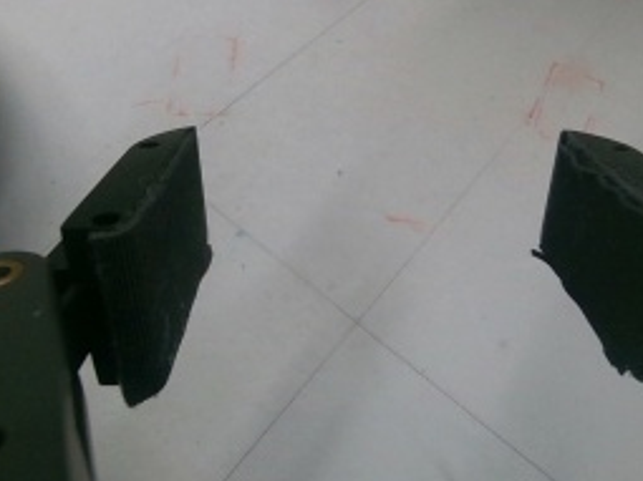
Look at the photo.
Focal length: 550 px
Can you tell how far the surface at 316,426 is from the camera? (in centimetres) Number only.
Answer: 16.2
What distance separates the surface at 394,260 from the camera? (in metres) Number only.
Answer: 0.189
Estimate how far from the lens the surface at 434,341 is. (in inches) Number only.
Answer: 6.9
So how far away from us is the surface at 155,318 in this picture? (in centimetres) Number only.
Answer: 8.7
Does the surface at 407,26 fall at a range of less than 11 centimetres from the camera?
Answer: No
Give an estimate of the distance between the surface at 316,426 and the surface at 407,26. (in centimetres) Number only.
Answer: 17.7
